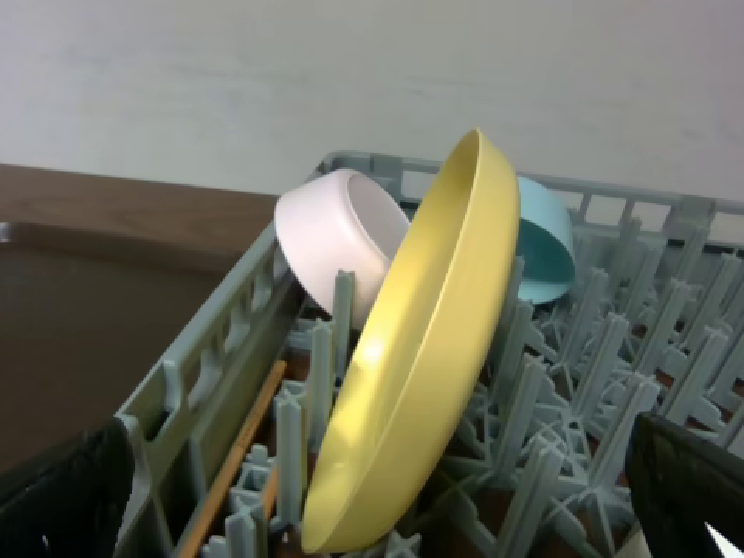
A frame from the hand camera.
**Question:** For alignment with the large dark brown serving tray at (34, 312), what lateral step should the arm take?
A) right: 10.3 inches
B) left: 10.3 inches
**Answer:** B

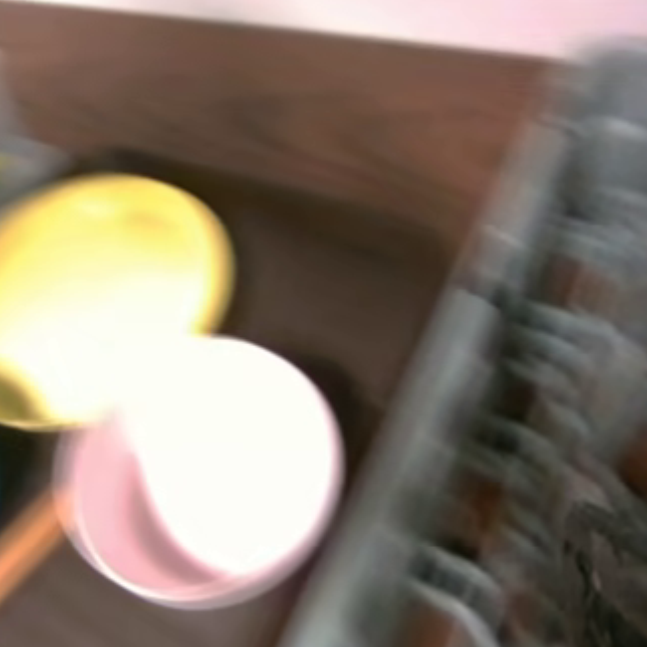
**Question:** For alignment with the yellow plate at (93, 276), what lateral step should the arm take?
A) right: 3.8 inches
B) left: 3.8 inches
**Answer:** B

